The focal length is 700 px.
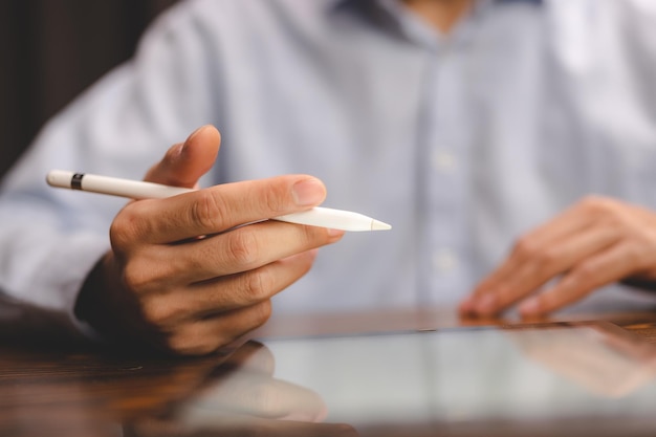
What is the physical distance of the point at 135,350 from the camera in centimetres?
46

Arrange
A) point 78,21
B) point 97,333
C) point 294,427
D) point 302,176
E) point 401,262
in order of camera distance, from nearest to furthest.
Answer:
point 294,427 < point 302,176 < point 97,333 < point 401,262 < point 78,21

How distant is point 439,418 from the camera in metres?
0.24

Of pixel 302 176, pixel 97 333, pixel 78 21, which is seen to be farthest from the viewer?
pixel 78 21

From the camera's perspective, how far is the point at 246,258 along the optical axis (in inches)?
15.1

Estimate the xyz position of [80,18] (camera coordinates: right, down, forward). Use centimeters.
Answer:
(-48, -39, 135)

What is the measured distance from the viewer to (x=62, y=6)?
4.39ft

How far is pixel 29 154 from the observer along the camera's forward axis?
2.94 ft

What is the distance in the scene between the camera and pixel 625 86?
0.94 m

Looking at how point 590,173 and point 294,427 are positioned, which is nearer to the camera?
point 294,427

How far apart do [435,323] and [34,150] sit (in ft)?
2.00

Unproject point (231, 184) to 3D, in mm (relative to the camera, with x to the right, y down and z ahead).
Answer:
(-53, -18, 382)

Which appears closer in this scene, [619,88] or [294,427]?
[294,427]

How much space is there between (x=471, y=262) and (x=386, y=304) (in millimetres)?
123

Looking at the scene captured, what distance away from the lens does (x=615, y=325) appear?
18.1 inches

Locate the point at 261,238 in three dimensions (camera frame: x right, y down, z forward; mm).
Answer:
(-36, 11, 384)

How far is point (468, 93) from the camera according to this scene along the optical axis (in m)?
0.94

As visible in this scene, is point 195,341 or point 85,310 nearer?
point 195,341

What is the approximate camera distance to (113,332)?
48 centimetres

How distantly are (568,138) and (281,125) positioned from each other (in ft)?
1.26

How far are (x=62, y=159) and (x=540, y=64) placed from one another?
0.65 metres

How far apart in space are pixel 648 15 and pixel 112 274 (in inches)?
32.4

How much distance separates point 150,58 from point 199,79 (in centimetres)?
9
